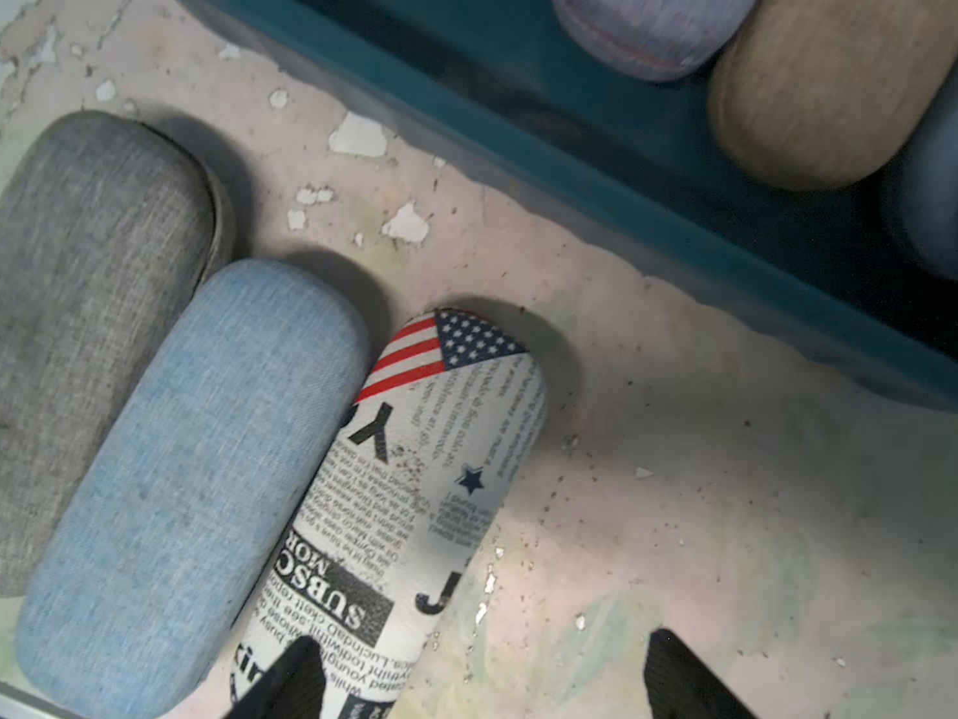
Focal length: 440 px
> How far do the fingertips need to slide left or right to match up with the light blue case at pixel [181, 507]? Tell me briefly.
Maybe 9.2 cm to the left.
> How far forward along the approach axis does the light blue case at pixel [181, 507] sit relative to the gripper's fingertips? Tell me briefly.
4.5 cm in the pointing direction.
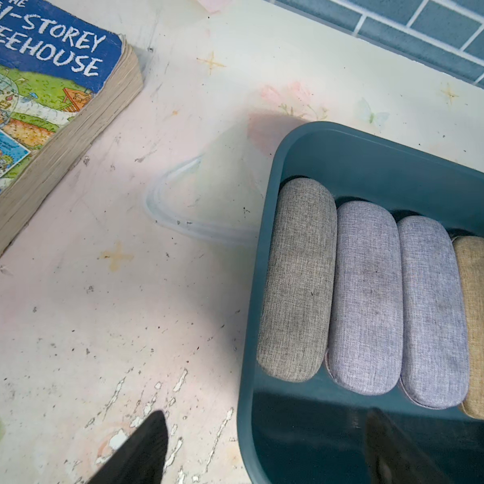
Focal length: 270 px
> How far do the fingertips need to slide left or right to match up with the book? Tell me briefly.
Maybe 19.3 cm to the left.
> How far forward along the approach axis does the book sit relative to the gripper's fingertips? Tell me briefly.
17.4 cm in the pointing direction.
